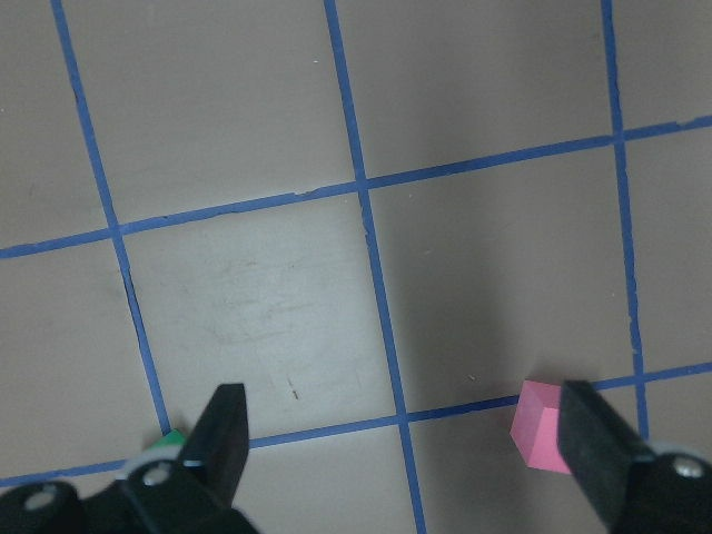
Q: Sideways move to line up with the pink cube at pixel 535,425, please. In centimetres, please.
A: 13.4 centimetres to the right or so.
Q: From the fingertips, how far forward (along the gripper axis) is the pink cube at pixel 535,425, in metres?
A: About 0.278 metres.
